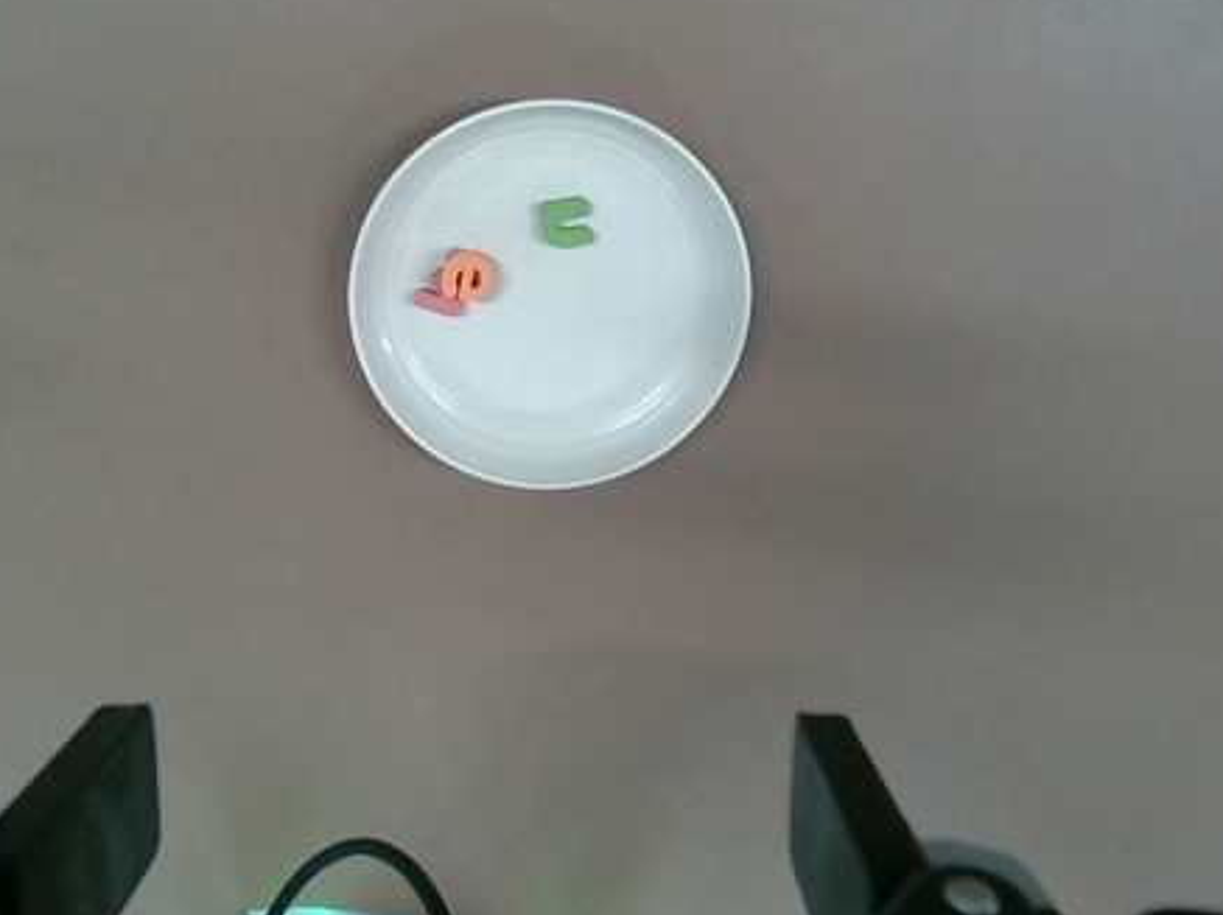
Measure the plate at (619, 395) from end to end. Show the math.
Real size ≈ 19.8 cm
Edge pixels: (410, 434), (689, 155)
Size in pixels = sqrt((689 - 410)^2 + (434 - 155)^2) = 395 px
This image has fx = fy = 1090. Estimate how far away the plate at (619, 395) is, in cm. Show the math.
Distance = focal length * real size / size in pixels = 1090 * 19.8 / 395 = 54.6 cm
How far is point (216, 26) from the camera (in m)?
0.508
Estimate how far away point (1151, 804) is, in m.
0.679
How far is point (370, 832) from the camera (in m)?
0.654
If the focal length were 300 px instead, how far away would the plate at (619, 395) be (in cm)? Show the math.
Distance = focal length * real size / size in pixels = 300 * 19.8 / 395 = 15.0 cm
